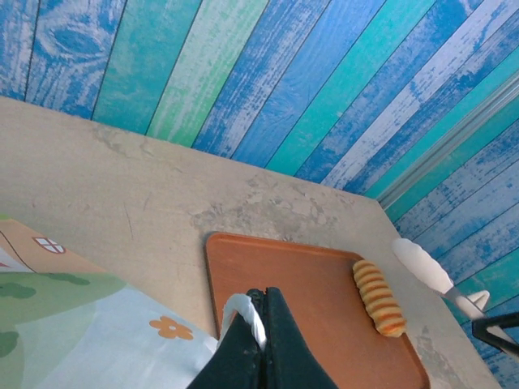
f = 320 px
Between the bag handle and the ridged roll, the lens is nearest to the bag handle.
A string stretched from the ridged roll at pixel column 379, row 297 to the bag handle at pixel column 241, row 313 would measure 55.5 cm.
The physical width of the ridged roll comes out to 5.7 cm.
